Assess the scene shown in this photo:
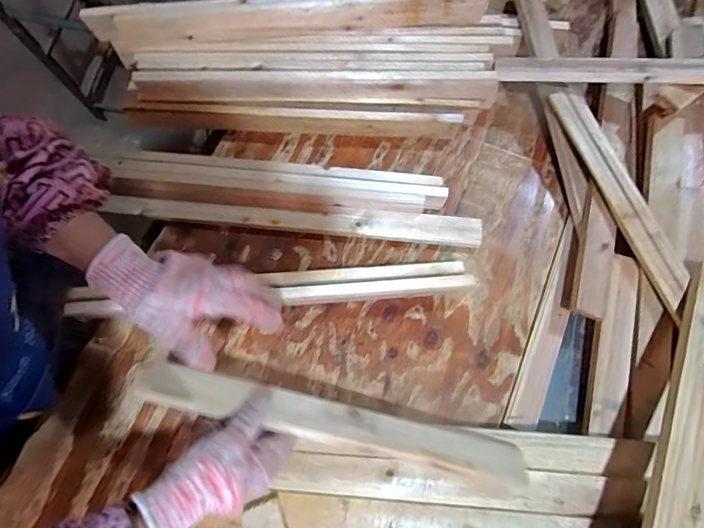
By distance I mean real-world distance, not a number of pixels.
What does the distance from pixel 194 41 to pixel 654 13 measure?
2.276 feet

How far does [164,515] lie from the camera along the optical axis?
1.060ft

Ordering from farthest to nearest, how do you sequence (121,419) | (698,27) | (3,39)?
(3,39) > (698,27) > (121,419)

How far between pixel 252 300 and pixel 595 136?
0.495 metres

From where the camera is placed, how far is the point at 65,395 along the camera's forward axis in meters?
0.491

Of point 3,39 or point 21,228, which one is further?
point 3,39

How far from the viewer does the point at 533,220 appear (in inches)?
22.29

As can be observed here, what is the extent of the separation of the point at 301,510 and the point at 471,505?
0.183 metres

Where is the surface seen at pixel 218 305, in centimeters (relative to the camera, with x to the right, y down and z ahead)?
(-12.9, 4.0, 39.0)

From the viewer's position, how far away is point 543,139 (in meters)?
0.600

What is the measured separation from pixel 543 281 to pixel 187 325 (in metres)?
0.441

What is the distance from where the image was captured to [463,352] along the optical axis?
512 mm

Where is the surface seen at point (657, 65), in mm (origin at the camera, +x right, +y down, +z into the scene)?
(405, -263, 537)

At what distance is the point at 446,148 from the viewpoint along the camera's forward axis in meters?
0.605

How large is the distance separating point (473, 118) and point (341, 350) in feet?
1.292

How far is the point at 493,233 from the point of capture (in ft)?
1.852

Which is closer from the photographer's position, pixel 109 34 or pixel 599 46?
pixel 109 34

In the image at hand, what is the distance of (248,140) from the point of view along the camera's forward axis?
0.611 m

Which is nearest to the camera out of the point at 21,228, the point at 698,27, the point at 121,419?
the point at 21,228

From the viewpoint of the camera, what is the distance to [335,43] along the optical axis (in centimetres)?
56.3

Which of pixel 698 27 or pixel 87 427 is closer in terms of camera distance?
pixel 87 427

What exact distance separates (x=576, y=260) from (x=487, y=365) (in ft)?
0.609

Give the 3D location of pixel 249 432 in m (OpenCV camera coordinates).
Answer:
(-0.095, 0.155, 0.373)
